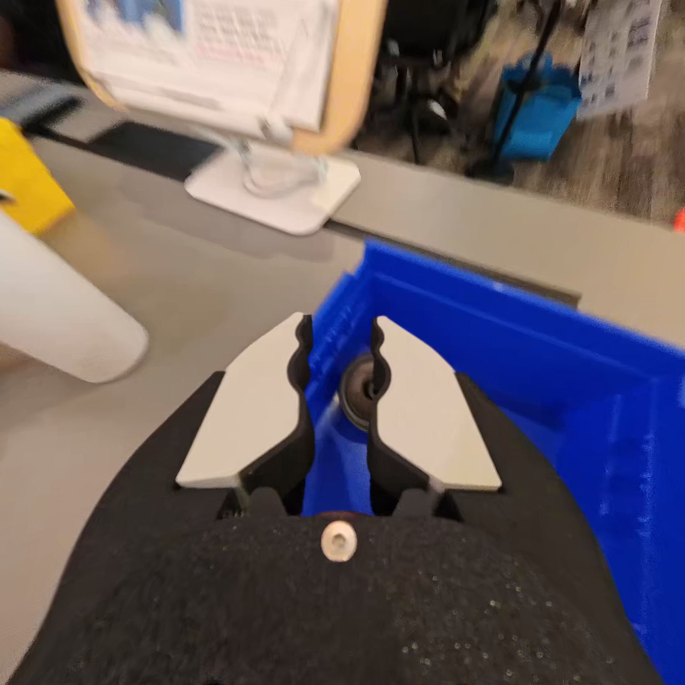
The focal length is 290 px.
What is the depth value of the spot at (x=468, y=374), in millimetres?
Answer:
264
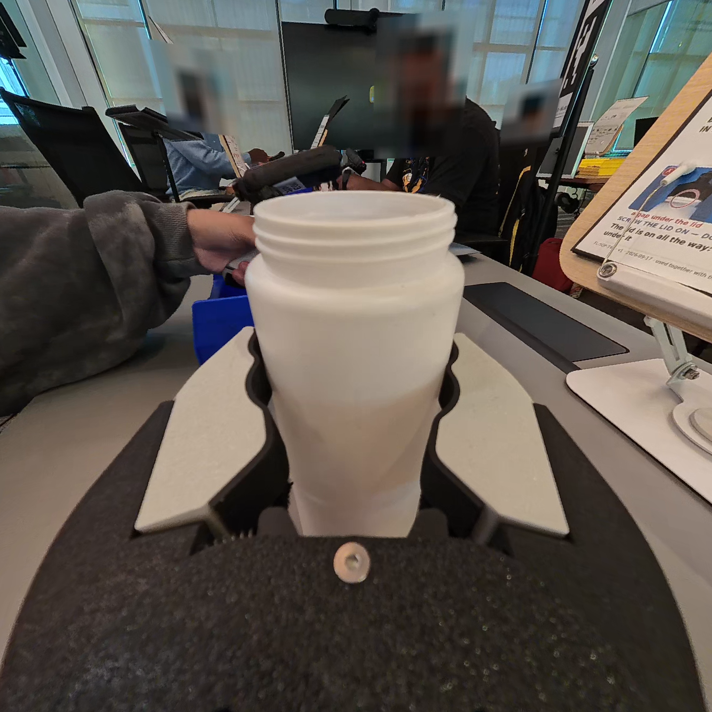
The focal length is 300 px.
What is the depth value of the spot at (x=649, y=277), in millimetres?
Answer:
211
